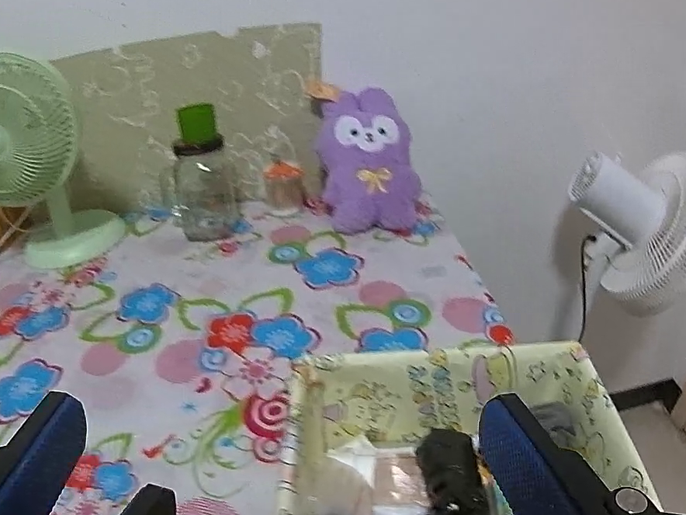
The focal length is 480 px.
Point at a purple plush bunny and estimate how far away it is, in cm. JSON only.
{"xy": [370, 168], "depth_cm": 62.8}
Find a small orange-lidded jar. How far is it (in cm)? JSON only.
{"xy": [285, 188], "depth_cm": 69.1}
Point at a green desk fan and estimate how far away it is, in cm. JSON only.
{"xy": [13, 147], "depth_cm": 51.1}
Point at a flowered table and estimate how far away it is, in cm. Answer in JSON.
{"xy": [161, 350], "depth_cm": 46.3}
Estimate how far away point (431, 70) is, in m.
0.68
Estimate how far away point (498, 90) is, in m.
0.69
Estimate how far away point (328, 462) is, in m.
0.28
